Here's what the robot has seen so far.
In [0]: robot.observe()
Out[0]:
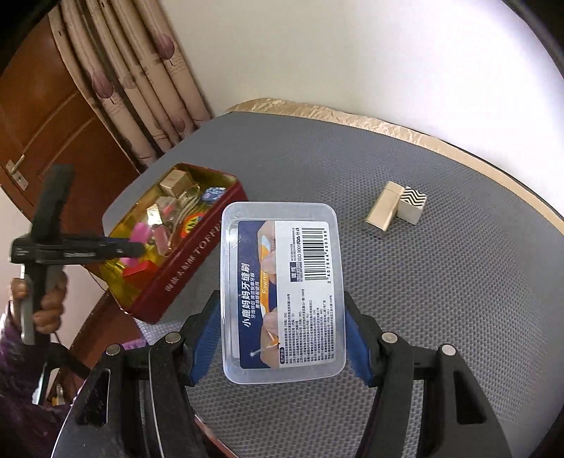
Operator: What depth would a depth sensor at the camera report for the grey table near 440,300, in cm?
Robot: 18.5 cm
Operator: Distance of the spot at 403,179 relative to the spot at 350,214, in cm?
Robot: 11.6 cm
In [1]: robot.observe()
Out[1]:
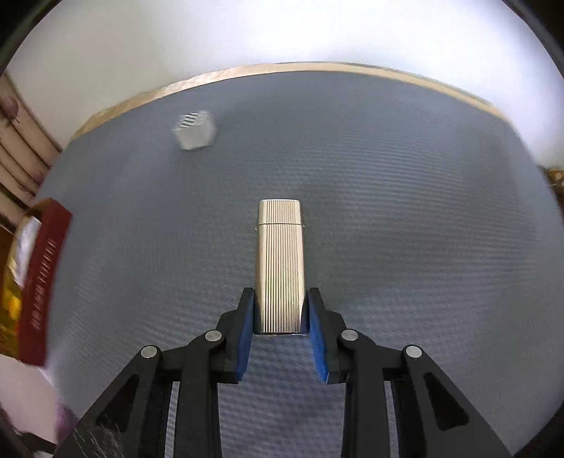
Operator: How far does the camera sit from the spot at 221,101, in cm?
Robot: 26.4 cm
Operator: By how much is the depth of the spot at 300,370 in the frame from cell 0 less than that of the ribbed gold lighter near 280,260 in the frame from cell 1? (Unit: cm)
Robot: 3.7 cm
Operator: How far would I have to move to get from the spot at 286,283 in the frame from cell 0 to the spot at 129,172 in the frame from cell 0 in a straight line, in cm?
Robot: 109.0 cm
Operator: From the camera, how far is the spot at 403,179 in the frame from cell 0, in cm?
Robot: 28.8 cm
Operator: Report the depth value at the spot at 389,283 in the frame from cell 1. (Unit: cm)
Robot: 14.2 cm
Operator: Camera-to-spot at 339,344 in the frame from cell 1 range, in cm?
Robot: 7.2 cm
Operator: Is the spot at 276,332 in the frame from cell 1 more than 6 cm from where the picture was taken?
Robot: yes
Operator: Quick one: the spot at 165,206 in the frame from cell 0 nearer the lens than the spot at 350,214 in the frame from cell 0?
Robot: no
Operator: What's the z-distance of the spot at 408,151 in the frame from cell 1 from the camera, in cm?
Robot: 19.0 cm
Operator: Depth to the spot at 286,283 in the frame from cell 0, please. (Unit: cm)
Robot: 10.2 cm
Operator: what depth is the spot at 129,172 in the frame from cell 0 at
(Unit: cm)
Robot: 82.3 cm
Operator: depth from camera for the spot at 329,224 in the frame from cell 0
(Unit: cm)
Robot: 11.5 cm
